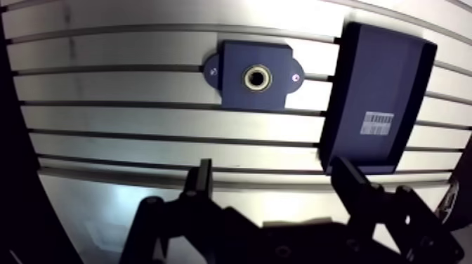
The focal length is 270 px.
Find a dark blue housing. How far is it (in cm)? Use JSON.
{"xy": [237, 91], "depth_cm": 30.1}
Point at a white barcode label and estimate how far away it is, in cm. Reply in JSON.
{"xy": [376, 124], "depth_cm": 34.2}
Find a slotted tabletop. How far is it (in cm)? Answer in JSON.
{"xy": [126, 119], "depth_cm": 34.8}
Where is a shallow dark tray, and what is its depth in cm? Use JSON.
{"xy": [383, 69], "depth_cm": 29.9}
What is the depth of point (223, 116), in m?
0.35
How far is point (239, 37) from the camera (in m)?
0.29
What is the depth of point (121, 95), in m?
0.33
